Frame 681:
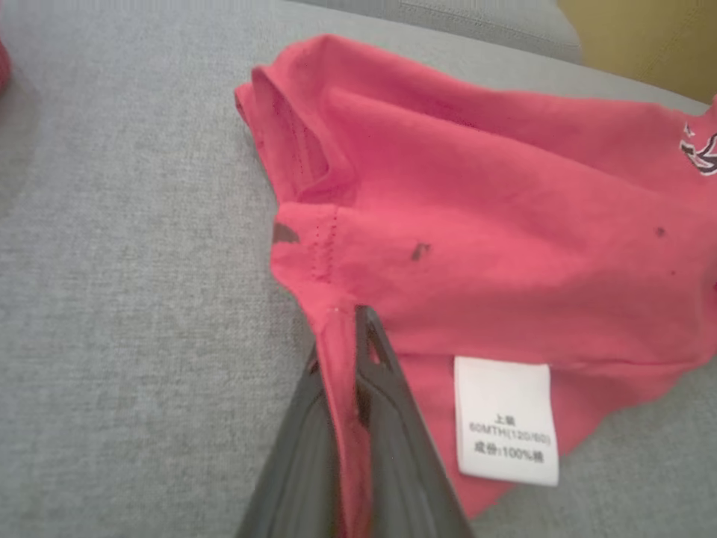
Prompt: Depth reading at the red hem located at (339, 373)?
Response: approx. 7.6 centimetres

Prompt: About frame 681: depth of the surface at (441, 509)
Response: approx. 5.3 centimetres

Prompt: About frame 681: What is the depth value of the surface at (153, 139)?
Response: approx. 14.2 centimetres

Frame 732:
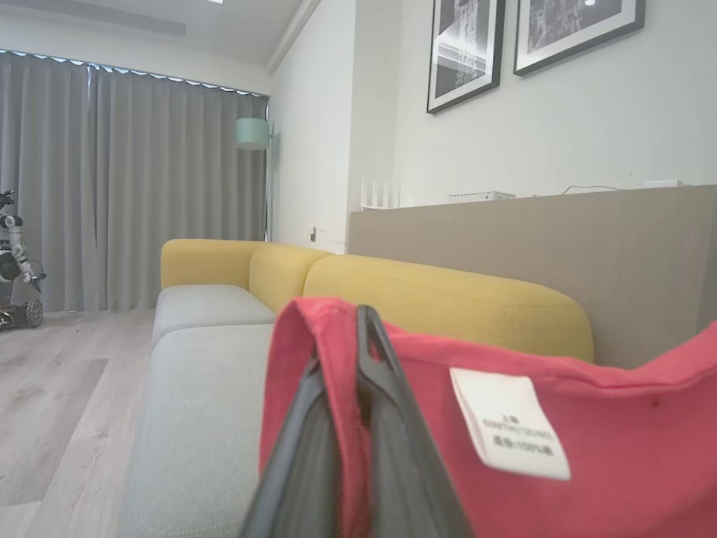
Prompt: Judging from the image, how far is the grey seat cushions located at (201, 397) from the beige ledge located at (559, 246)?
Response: approx. 93.7 centimetres

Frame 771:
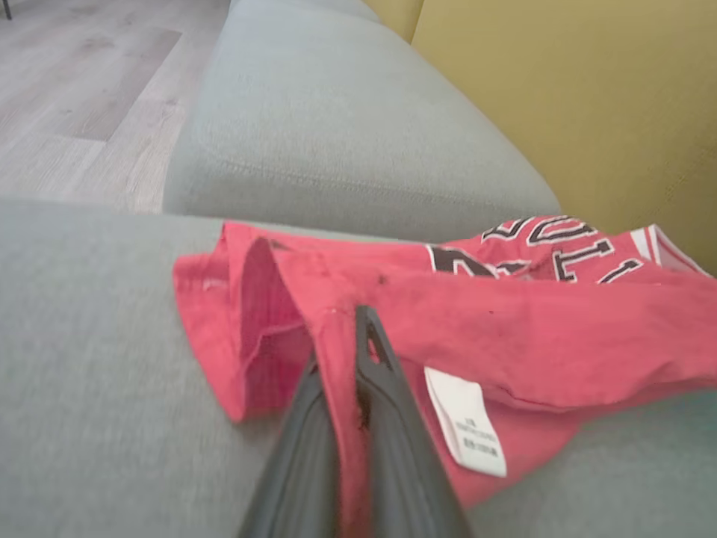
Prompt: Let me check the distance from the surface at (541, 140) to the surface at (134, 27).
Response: approx. 196.4 centimetres

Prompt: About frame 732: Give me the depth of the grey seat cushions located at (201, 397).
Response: approx. 84.5 centimetres

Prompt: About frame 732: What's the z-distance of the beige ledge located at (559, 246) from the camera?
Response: approx. 89.4 centimetres

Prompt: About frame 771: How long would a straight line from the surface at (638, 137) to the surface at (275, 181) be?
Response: approx. 50.4 centimetres

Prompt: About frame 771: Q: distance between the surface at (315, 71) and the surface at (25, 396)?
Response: approx. 60.4 centimetres

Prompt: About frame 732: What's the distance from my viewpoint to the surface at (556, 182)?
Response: approx. 120.2 centimetres

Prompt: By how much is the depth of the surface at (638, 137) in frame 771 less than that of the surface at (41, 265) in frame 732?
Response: 221.4 centimetres

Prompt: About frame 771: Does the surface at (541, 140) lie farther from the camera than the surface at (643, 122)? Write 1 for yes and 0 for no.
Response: 1

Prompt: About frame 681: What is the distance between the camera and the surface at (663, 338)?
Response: approx. 10.5 centimetres

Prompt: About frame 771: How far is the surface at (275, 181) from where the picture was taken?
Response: approx. 41.0 centimetres

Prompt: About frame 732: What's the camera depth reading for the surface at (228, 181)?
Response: approx. 359.4 centimetres

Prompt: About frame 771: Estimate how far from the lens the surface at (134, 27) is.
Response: approx. 170.8 centimetres

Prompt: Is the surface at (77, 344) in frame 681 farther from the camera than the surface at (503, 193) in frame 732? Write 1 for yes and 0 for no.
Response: 0

